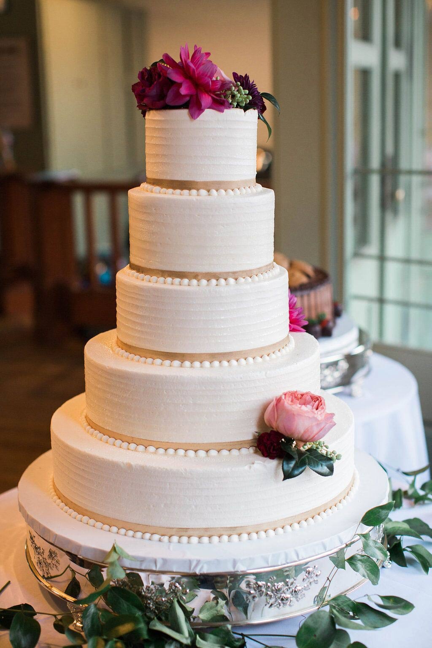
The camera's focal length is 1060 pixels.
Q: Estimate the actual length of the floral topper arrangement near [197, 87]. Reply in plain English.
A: Approximately 18 centimeters.
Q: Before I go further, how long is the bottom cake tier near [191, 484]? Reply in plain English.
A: Probably 40 centimeters.
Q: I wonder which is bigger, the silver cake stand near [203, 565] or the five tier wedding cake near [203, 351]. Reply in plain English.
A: my pick is the five tier wedding cake
